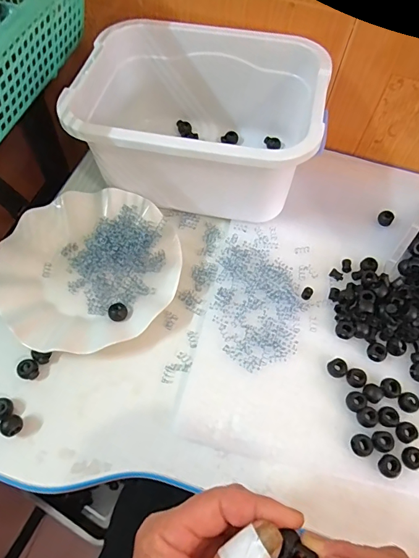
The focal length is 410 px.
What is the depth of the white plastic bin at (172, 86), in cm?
45.0
